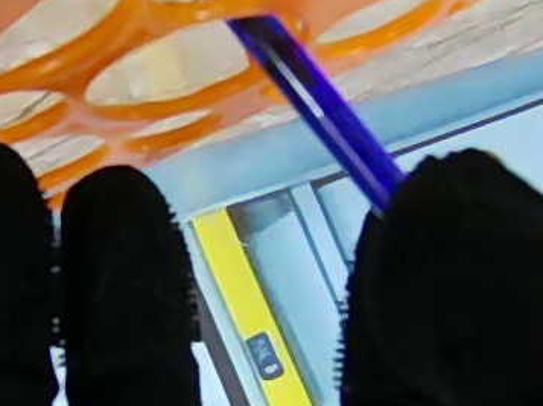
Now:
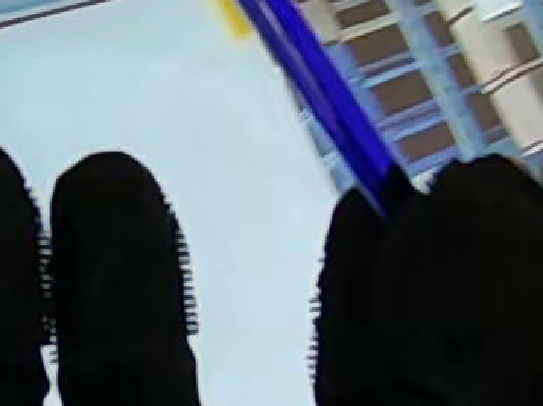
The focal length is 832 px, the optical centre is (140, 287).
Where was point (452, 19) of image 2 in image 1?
out of view
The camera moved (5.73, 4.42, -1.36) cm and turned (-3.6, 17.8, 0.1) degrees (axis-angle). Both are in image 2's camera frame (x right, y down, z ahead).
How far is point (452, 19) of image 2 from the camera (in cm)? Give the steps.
In image 1: out of view, so can't triangulate
Depth ≈ 51.0 cm
